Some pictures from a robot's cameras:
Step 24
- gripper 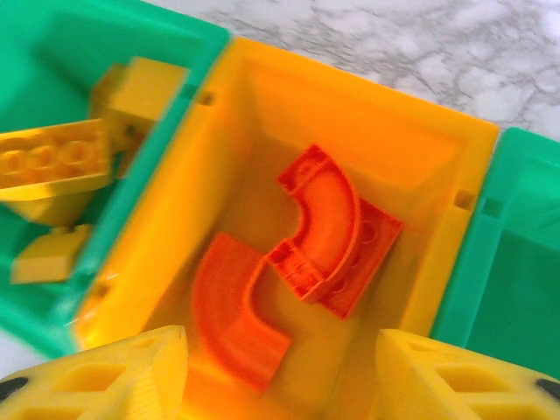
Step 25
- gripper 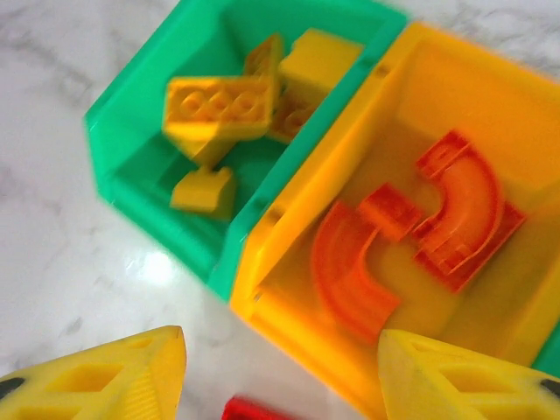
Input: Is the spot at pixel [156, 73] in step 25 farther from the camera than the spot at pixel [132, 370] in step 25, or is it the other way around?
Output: spot at pixel [156, 73] in step 25
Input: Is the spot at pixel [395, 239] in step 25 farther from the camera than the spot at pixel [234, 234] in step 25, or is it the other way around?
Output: spot at pixel [395, 239] in step 25
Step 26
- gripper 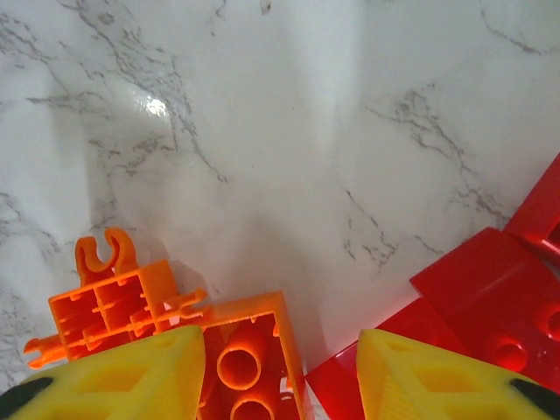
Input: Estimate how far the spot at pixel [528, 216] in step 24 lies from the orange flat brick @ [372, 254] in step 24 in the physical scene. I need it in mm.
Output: 78
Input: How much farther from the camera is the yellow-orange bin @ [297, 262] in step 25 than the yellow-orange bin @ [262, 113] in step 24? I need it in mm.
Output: 37
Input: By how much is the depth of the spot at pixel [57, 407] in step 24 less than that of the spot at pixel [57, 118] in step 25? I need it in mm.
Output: 237
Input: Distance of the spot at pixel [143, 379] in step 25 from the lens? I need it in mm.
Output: 67
